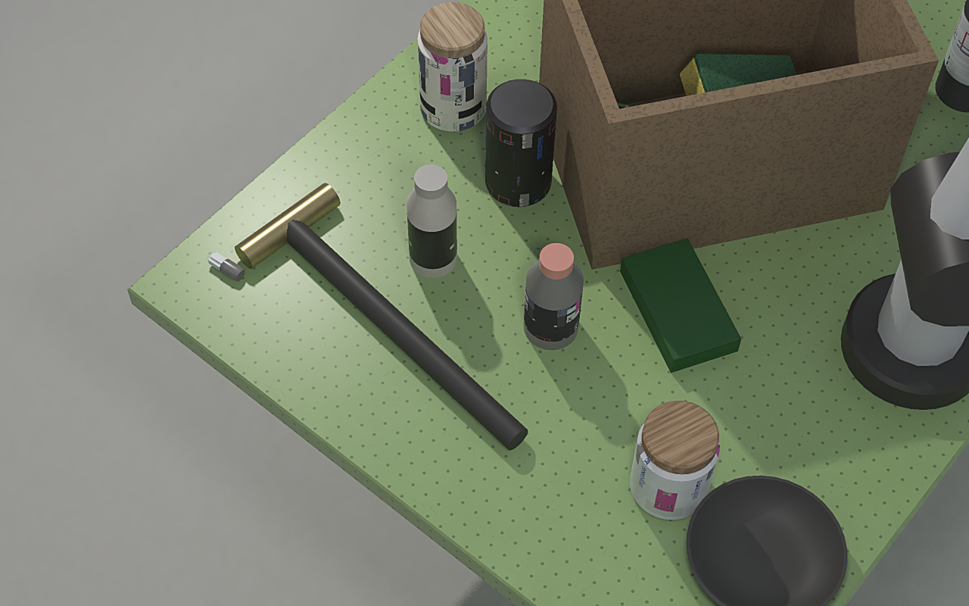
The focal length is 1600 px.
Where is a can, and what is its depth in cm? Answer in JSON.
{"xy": [520, 142], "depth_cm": 148.7}
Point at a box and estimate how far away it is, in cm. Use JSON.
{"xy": [680, 305], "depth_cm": 148.9}
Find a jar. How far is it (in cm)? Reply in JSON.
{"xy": [453, 67], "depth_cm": 153.9}
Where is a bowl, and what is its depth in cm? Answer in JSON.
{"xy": [766, 545], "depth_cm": 138.0}
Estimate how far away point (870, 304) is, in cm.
147.8
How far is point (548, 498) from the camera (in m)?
1.407
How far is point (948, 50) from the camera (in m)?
1.623
